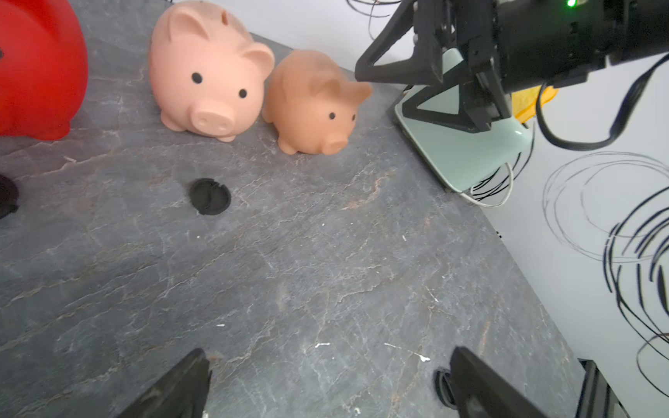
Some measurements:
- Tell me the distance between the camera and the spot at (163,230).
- approximately 20.9 centimetres
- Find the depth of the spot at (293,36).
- approximately 51.2 centimetres
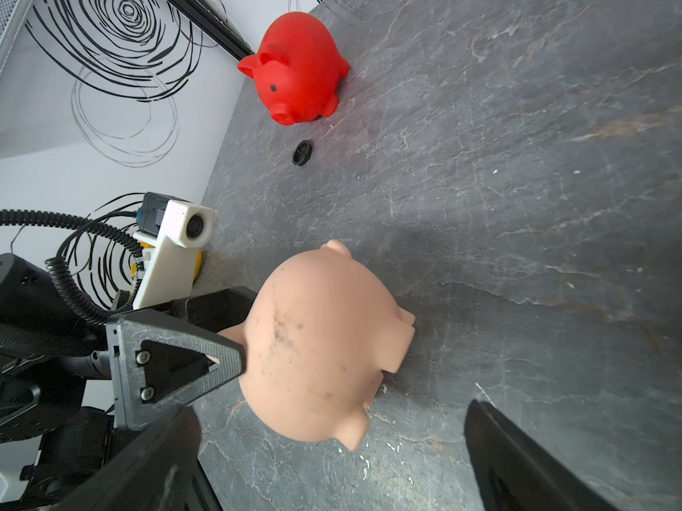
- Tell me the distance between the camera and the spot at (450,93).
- approximately 26.0 centimetres
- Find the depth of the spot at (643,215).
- approximately 15.4 centimetres
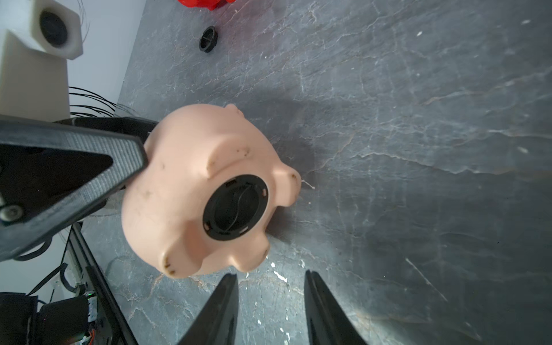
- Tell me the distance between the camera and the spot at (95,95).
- approximately 51.5 centimetres
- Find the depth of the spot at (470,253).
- approximately 10.0 centimetres
